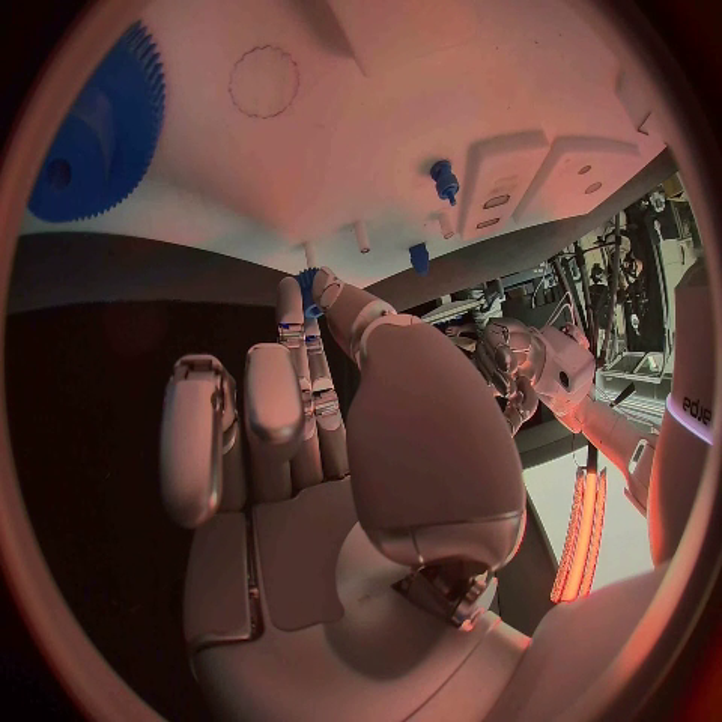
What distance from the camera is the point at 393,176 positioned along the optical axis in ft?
0.327

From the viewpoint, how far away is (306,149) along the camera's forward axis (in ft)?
0.227

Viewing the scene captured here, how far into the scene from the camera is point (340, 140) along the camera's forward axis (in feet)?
0.229

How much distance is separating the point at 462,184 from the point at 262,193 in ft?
0.429

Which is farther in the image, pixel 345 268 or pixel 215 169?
pixel 345 268

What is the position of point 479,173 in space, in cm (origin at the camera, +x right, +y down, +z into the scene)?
(7.7, -9.4, 9.2)

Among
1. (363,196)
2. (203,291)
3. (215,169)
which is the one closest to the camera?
(215,169)

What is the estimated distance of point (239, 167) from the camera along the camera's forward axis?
2.54 inches

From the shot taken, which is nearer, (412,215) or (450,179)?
(450,179)

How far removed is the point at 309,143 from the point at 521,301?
1661mm

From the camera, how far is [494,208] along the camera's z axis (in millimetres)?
131

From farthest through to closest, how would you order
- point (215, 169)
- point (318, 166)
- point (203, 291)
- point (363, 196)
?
1. point (203, 291)
2. point (363, 196)
3. point (318, 166)
4. point (215, 169)

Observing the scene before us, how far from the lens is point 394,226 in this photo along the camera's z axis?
15.4cm

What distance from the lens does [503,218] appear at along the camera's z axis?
5.88 inches

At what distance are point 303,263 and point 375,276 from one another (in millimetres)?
116

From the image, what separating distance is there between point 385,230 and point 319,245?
0.057 metres

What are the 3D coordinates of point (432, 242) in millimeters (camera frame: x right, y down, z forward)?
(84, -104, 200)

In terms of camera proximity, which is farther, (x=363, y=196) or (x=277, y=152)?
(x=363, y=196)

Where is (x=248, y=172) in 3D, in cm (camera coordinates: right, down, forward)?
(-4.8, -6.8, 6.9)

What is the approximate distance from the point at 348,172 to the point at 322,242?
0.212 ft

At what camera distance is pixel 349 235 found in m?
0.151

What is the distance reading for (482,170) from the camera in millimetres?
89

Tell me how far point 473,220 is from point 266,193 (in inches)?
6.61
